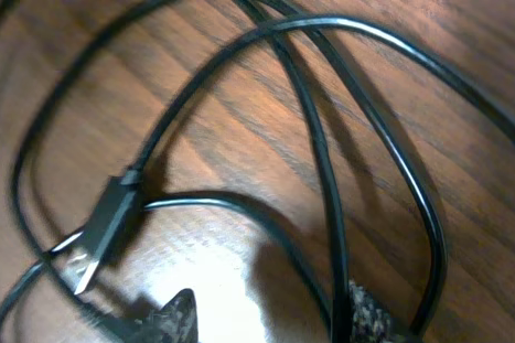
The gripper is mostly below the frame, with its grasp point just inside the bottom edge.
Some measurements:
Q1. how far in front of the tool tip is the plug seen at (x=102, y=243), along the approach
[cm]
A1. About 3.2cm along the axis.

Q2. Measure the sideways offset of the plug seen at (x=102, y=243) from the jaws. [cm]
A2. From here, 5.5cm left.

